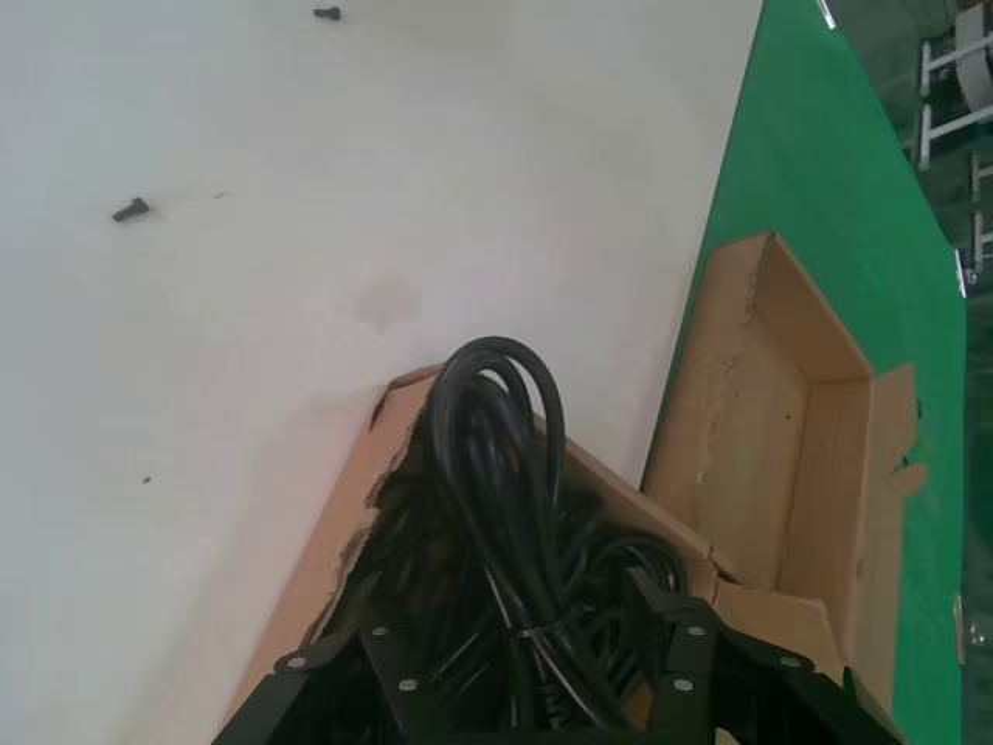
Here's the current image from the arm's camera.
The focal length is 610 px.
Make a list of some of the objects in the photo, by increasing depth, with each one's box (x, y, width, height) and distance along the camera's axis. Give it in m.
brown cardboard box: [228, 368, 613, 348]; 0.194 m
brown cardboard box: [644, 233, 281, 478]; 0.488 m

